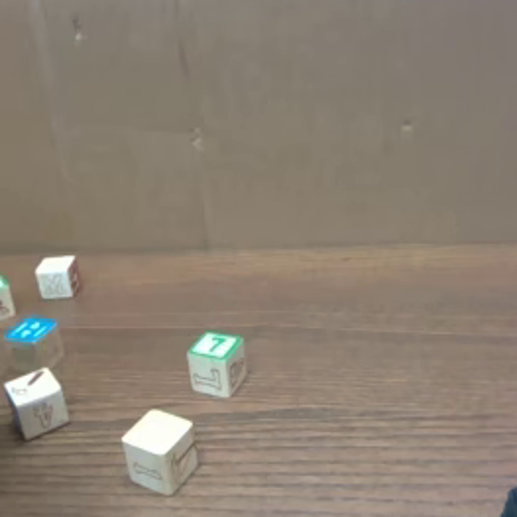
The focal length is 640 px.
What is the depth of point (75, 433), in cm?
41.1
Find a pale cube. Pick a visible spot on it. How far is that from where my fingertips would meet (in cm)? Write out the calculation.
Where the fingertips would meet: at (197, 510), depth ≈ 9.5 cm
Pale cube: at (158, 443), depth ≈ 34.5 cm
Ahead = object depth − fingertip depth = 34.5 − 9.5 = 25.0 cm
Right of the fingertips ≈ -2.2 cm
Down from the fingertips ≈ 5.5 cm
Straight-line distance = √(ahead² + right² + down²) = √(25.0² + (-2.2)² + 5.5²) = 25.7 cm
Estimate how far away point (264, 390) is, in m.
0.428
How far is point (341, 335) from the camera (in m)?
0.477
